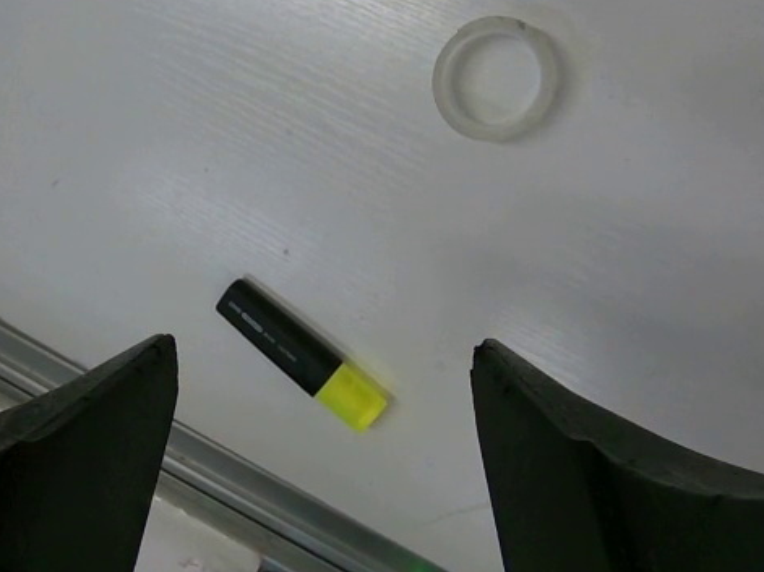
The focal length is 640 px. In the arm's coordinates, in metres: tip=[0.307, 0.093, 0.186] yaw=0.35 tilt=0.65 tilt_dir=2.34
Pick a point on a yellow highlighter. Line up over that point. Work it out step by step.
Yellow highlighter: pixel (300, 358)
Spot straight below the gripper: (441, 212)
Offset right in the image ~ -0.070 m
Offset up in the image ~ -0.080 m
Image right, in the arm's axes = (cos(yaw), sin(yaw)) = (cos(0.35), sin(0.35)) = (0.939, 0.343)
Image up, in the arm's axes = (-sin(yaw), cos(yaw)) = (-0.343, 0.939)
Move = offset right * image right + offset up * image up = -0.070 * (0.939, 0.343) + (-0.080) * (-0.343, 0.939) = (-0.038, -0.099) m
Target = tip + move = (0.307, 0.093) + (-0.038, -0.099) = (0.269, -0.006) m
Length of the move = sqrt((-0.038)**2 + (-0.099)**2) = 0.106 m
Lined up before the move (within 0.02 m)? 0.106 >= 0.02, so no
